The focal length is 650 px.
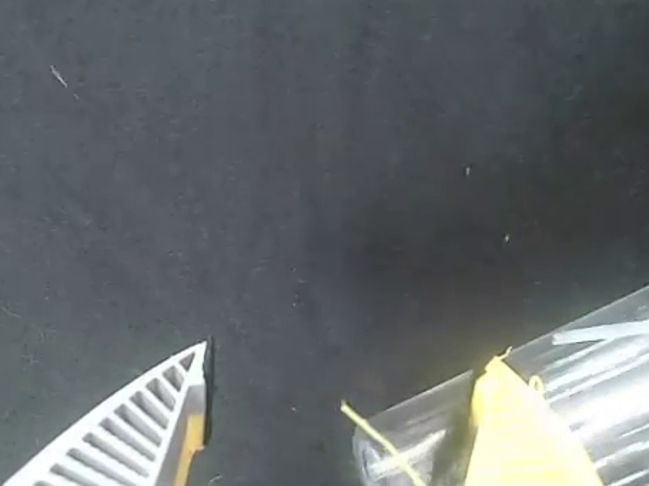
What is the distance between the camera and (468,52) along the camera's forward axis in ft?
0.498

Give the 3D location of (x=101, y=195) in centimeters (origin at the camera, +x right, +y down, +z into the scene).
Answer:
(-5.8, -1.2, 16.6)

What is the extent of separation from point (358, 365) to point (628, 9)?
101 millimetres

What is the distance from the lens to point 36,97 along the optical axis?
16.6 centimetres

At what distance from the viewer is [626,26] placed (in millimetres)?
148

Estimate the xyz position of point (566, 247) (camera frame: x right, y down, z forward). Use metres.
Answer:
(0.056, 0.001, 0.156)

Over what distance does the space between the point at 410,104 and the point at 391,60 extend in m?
0.011

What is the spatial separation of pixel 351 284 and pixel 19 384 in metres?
0.099

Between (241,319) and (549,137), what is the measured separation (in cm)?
8.6

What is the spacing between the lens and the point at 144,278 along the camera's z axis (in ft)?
0.551

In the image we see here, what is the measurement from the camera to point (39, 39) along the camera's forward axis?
6.46 inches

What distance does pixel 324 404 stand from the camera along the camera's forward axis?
16.7cm

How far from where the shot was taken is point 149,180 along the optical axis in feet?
0.538

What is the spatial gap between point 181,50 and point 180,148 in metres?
0.024

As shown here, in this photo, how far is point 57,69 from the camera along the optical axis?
165mm

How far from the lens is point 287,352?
166 millimetres

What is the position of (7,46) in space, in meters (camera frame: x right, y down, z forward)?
(-0.082, -0.051, 0.165)

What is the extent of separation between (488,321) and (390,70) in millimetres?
64
